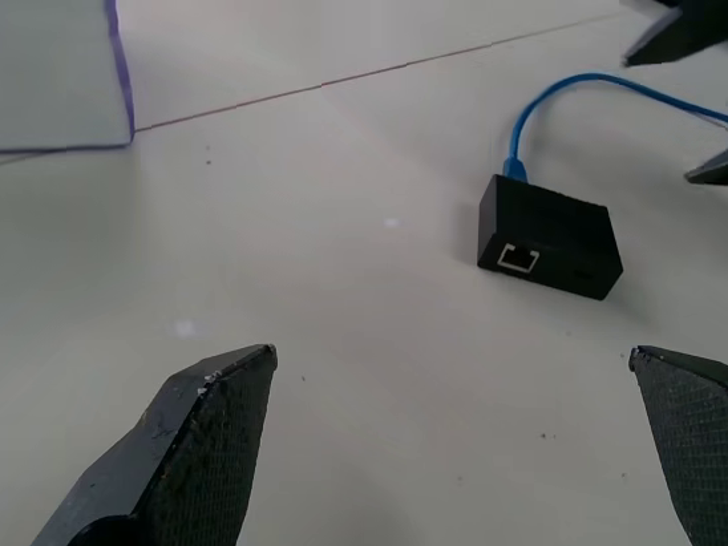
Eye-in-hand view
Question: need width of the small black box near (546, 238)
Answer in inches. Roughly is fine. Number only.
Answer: 2

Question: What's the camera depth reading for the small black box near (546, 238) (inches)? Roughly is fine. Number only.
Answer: 8

